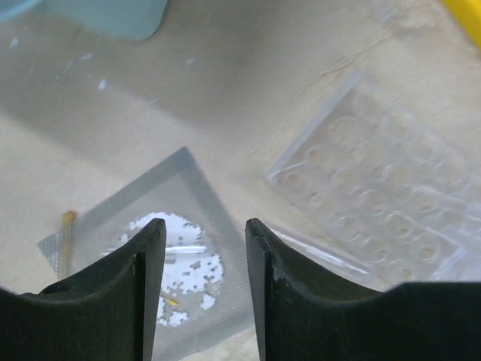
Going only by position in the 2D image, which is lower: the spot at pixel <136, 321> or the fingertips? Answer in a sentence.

The spot at pixel <136, 321> is lower in the 2D image.

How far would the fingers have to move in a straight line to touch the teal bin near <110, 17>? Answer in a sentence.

The Euclidean distance from the gripper fingertips to the teal bin near <110, 17> is 14.1 centimeters.

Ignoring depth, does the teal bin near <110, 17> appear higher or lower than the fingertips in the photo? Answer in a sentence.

The teal bin near <110, 17> is higher in the photo.

